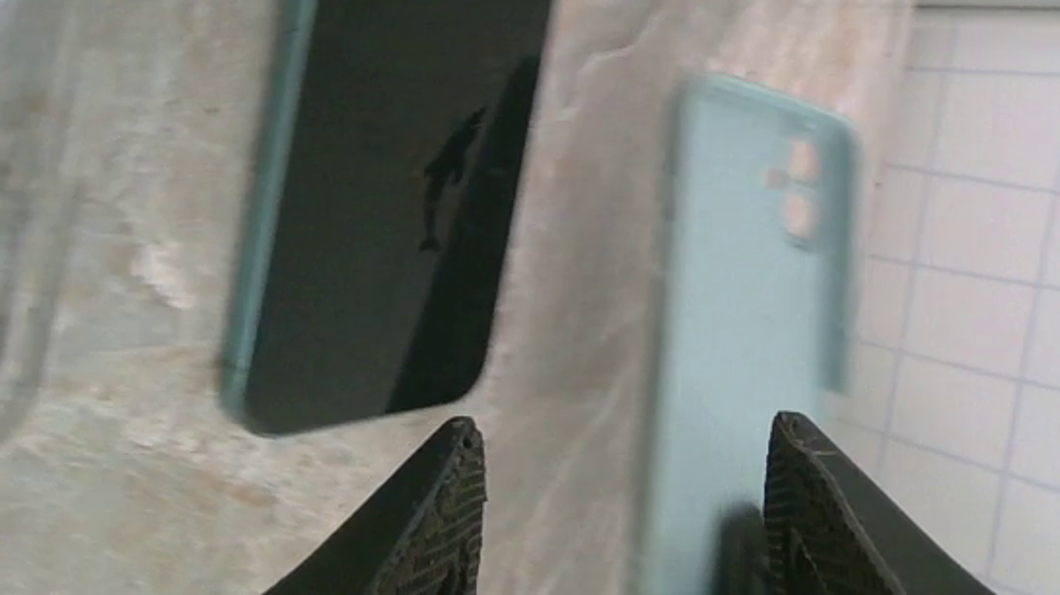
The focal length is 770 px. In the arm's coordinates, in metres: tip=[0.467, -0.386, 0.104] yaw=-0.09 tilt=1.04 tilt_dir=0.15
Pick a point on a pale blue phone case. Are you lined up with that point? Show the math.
Pale blue phone case: at (745, 308)
Where the gripper would land if lowered straight down: (205, 307)
Gap right in the picture ≈ 0.128 m
Gap up in the picture ≈ -0.038 m
Picture right, in the arm's axes = (cos(yaw), sin(yaw)) = (cos(-0.09), sin(-0.09)) = (0.996, -0.090)
Picture up, in the arm's axes = (-sin(yaw), cos(yaw)) = (0.090, 0.996)
Move = gap right × picture right + gap up × picture up = 0.128 × (0.996, -0.090) + (-0.038) × (0.090, 0.996) = (0.124, -0.049) m
Goal = tip + move = (0.467, -0.386) + (0.124, -0.049) = (0.591, -0.435) m
Length of the move = √(0.124² + (-0.049)²) = 0.133 m
Lined up (within 0.02 m)? 0.133 ≥ 0.02, so no
